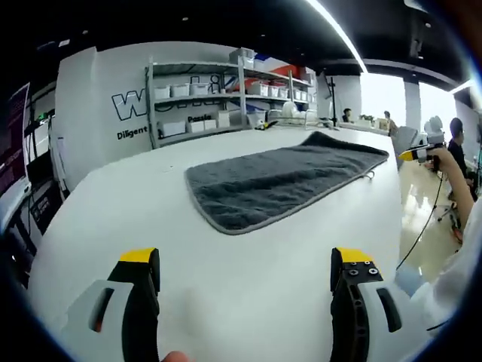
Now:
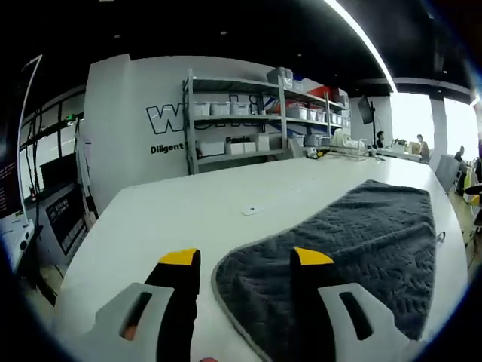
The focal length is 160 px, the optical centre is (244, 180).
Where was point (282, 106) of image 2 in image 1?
[241, 84]
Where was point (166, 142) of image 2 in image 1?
[131, 127]
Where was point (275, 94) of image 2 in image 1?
[236, 73]
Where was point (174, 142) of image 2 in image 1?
[138, 126]
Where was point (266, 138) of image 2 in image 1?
[226, 115]
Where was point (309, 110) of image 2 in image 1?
[270, 87]
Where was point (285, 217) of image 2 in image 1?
[181, 166]
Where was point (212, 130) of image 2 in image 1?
[174, 111]
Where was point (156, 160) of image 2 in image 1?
[122, 145]
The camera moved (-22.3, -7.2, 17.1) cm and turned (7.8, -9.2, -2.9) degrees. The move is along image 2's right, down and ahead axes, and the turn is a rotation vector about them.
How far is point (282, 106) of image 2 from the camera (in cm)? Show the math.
In image 1: (241, 84)
Lens distortion: too large to triangulate
Depth ≈ 239.4 cm
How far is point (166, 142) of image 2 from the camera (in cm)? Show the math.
In image 1: (131, 127)
Lens distortion: too large to triangulate
Depth ≈ 219.3 cm
